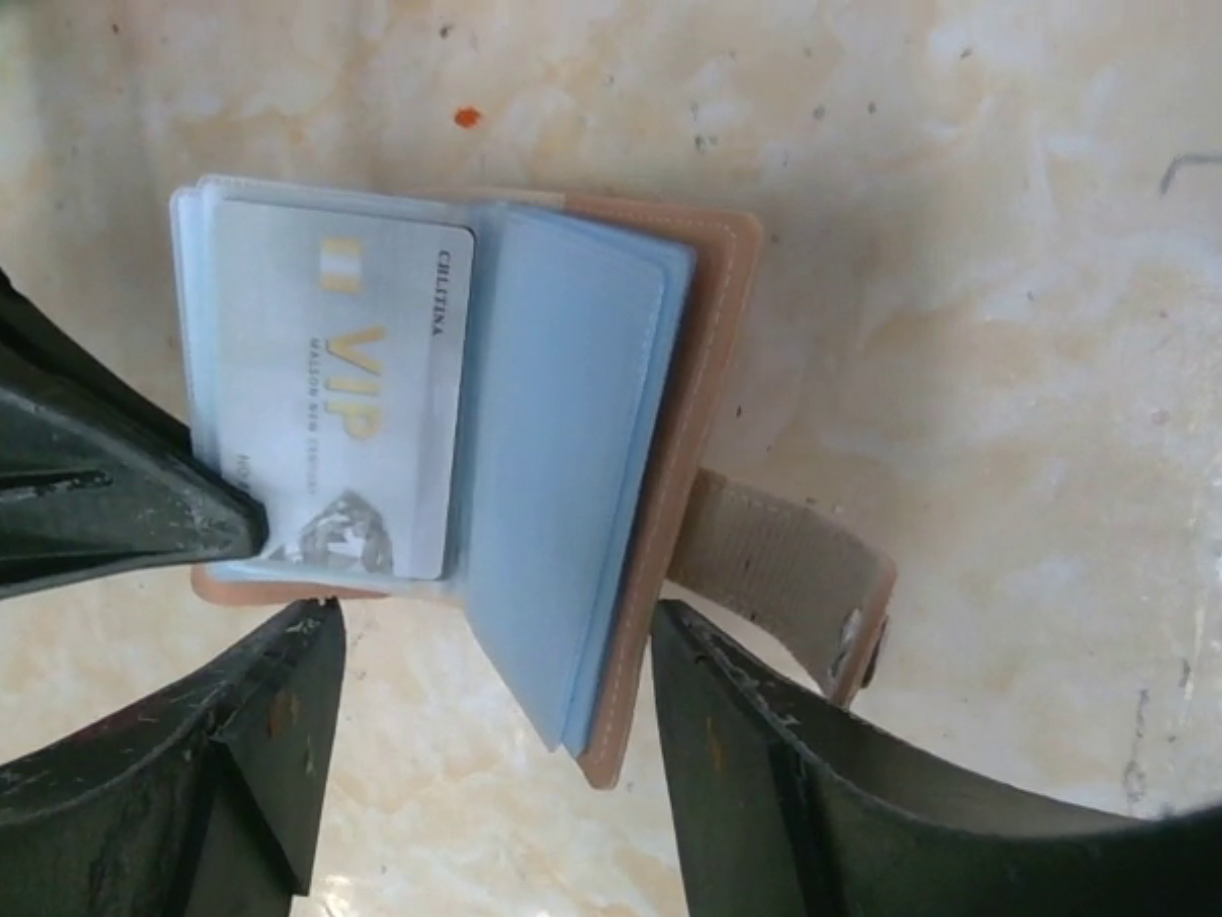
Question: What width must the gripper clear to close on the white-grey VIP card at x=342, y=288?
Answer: 5.4 cm

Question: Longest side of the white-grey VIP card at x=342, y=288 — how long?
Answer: 8.6 cm

